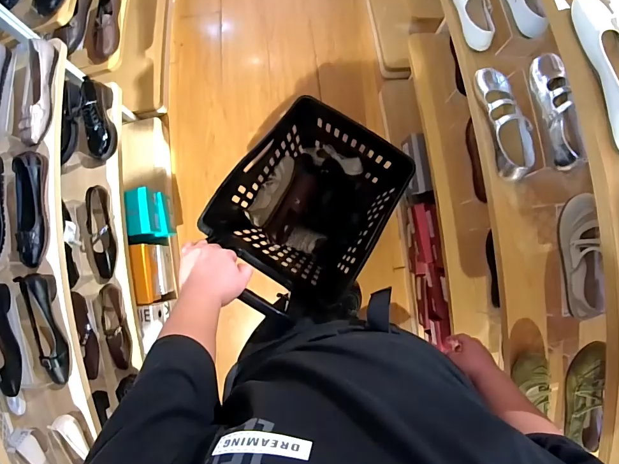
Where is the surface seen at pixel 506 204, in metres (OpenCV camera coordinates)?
(0.388, -0.055, 0.707)

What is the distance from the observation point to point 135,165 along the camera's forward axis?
52.75 inches

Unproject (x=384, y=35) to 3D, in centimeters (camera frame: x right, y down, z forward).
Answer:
(28.4, -76.7, 137.8)

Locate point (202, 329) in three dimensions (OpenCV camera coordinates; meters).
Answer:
(-0.148, 0.134, 0.516)

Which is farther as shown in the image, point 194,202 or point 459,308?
point 194,202

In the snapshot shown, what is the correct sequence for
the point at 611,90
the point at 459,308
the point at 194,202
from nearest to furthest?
the point at 611,90
the point at 459,308
the point at 194,202

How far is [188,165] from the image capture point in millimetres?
1492

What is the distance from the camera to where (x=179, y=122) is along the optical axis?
146.0 cm

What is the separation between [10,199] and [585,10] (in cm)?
110.6

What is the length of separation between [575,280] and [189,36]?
5.326 feet

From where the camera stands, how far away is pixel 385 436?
266 mm

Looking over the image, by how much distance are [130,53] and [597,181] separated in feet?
5.304

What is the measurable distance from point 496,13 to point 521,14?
8.5cm

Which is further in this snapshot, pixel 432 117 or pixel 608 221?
pixel 432 117

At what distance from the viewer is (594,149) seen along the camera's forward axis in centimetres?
40.1

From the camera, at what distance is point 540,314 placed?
27.00 inches

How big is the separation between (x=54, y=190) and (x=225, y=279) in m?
0.455

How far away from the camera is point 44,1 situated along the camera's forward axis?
67.1cm

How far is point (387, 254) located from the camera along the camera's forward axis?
1.487 m

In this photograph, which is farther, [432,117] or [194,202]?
[194,202]

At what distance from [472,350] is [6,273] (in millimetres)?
978

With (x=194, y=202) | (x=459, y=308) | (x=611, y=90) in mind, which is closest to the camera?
(x=611, y=90)

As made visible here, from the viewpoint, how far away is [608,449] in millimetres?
370
